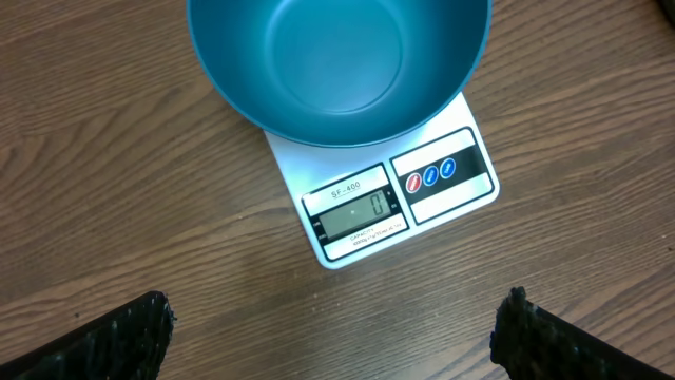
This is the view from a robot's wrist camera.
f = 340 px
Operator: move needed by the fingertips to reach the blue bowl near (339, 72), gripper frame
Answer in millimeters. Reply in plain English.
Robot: 0 millimetres to the right, 40 millimetres up and 190 millimetres forward in the gripper frame.
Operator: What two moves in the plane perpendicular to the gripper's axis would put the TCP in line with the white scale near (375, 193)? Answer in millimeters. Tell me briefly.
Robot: You'd move 28 millimetres to the right and 44 millimetres down.
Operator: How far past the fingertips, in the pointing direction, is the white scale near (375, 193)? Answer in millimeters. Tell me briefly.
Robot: 161 millimetres along the approach axis.
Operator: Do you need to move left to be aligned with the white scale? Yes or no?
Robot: No
